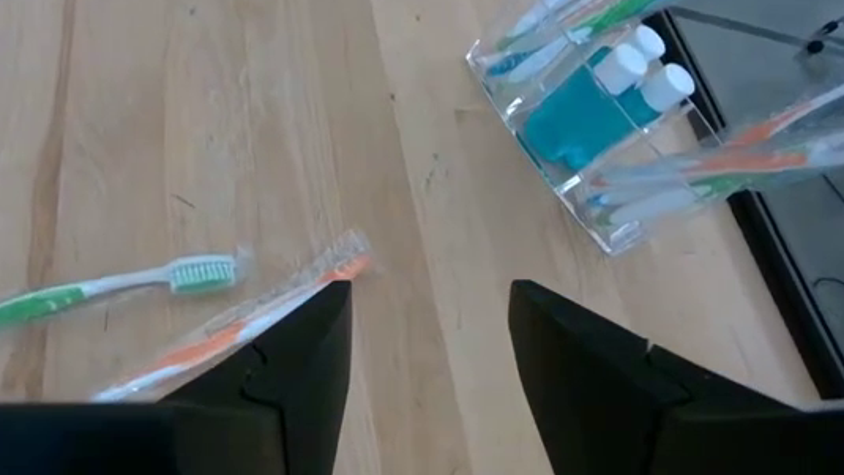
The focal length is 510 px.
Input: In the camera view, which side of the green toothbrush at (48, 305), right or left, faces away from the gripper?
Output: left
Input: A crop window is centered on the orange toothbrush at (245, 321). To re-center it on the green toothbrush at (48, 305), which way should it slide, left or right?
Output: left
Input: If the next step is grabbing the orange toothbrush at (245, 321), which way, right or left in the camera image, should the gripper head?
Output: left
